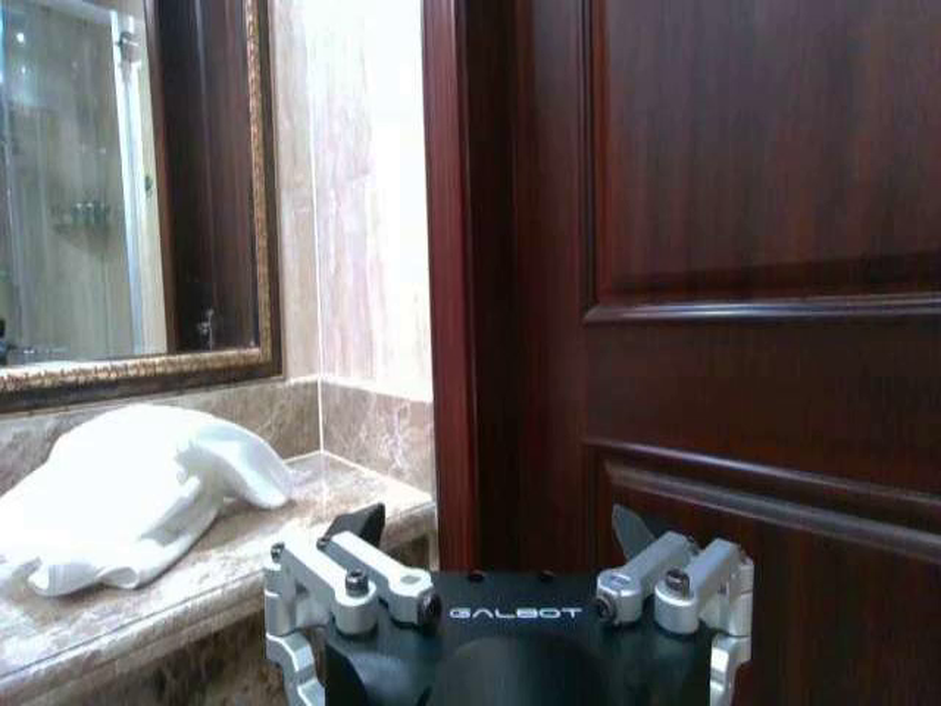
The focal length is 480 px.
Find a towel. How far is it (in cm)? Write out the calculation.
Location: (133, 494)
Opposite edges: (91, 419), (174, 563)
Size in the image = √((174 - 91)² + (563 - 419)²) = 166 px
Real size ≈ 21.3 cm
Depth = focal length · real size / size in the image = 480 · 21.3 / 166 = 61.6 cm
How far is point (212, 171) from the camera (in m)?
1.666
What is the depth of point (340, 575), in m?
0.127
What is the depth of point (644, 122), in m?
0.595
